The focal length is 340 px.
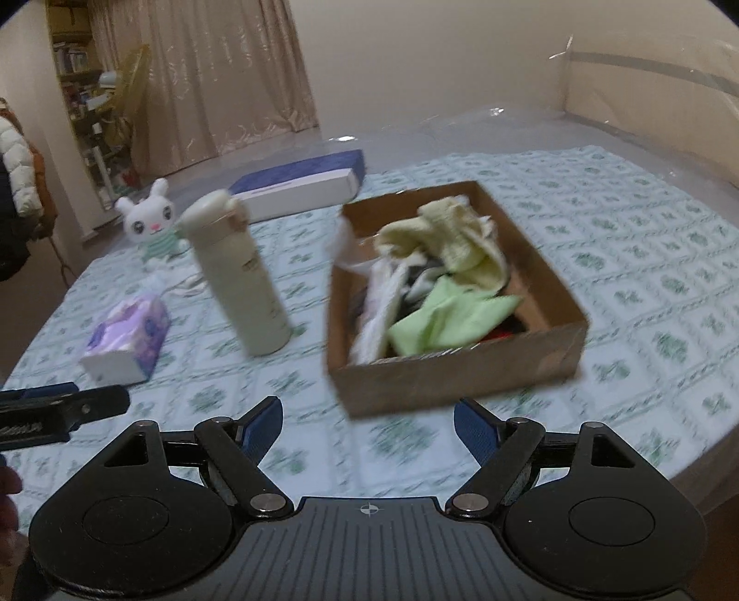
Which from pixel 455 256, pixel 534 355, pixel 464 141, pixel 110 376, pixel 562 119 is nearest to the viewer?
pixel 534 355

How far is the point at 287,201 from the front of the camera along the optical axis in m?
0.67

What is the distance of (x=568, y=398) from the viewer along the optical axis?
0.811ft

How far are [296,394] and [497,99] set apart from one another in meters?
1.55

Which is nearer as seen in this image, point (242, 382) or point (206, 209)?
point (206, 209)

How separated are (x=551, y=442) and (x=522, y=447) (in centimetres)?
1.3

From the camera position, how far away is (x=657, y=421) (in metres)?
0.21

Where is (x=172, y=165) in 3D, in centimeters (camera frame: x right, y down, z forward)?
(-133.9, -104.8, 191.7)

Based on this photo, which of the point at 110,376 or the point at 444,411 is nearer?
the point at 444,411

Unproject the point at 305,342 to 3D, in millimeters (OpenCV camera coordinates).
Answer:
(-69, 25, 372)

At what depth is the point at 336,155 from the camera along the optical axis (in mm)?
807

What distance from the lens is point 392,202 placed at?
493 millimetres

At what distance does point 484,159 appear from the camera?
73.1cm

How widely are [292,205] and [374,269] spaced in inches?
16.74

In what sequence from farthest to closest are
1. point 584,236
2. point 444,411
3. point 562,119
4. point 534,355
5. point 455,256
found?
point 562,119, point 584,236, point 455,256, point 444,411, point 534,355

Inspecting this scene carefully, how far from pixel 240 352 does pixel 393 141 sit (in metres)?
0.92

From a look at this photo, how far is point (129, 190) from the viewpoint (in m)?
1.70

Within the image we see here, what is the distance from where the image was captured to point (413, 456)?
245 millimetres

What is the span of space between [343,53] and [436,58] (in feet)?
1.28

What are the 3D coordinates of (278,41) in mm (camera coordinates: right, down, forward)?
(-528, -1619, 1486)

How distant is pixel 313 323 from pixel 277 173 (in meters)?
0.56

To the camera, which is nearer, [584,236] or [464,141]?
[584,236]

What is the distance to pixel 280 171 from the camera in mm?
796
